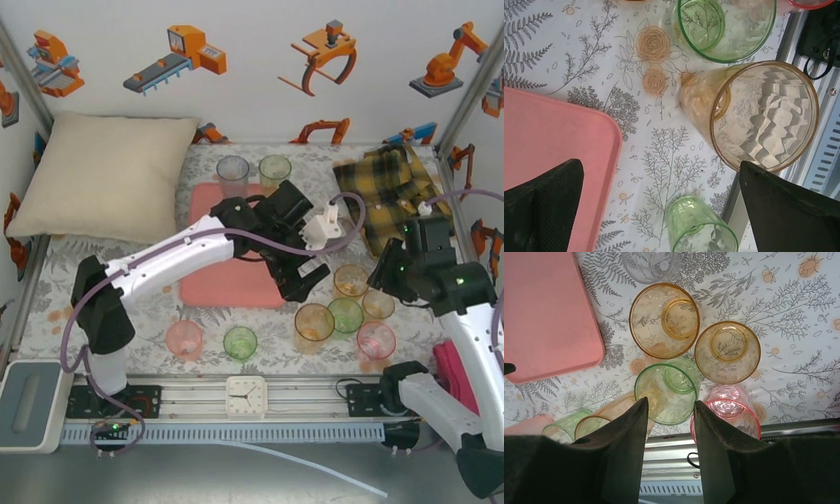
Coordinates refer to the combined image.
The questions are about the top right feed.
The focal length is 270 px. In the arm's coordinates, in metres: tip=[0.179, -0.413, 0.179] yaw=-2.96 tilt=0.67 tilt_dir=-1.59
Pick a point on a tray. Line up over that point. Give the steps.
Tray: at (505, 144)
Going straight down, the gripper lands at: (639, 118)
Gap right in the picture ≈ -0.150 m
Gap up in the picture ≈ -0.024 m
Picture right, in the arm's axes = (cos(yaw), sin(yaw)) = (cos(-2.96), sin(-2.96)) = (-0.984, -0.181)
Picture up, in the arm's axes = (-sin(yaw), cos(yaw)) = (0.181, -0.984)
Move = gap right · picture right + gap up · picture up = -0.150 · (-0.984, -0.181) + (-0.024) · (0.181, -0.984) = (0.143, 0.051) m
New position = tip + move = (0.179, -0.413) + (0.143, 0.051) = (0.322, -0.362) m
Distance to move = √(0.143² + 0.051²) = 0.152 m
Already lined up (within 0.02 m)? 0.152 ≥ 0.02, so no
